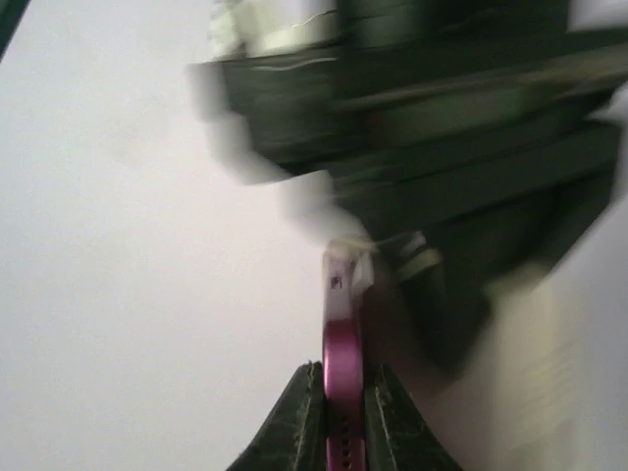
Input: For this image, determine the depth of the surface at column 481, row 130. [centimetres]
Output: 6.9 cm
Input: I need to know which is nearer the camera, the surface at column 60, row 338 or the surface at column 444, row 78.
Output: the surface at column 444, row 78
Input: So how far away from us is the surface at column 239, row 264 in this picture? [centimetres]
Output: 51.0 cm
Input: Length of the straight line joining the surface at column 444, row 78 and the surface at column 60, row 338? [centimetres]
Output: 63.5 cm
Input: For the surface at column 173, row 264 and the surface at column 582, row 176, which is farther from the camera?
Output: the surface at column 173, row 264
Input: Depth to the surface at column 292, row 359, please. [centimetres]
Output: 48.9 cm
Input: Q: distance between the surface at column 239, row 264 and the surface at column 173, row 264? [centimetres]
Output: 8.9 cm
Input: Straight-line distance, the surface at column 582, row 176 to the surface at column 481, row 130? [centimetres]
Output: 3.1 cm
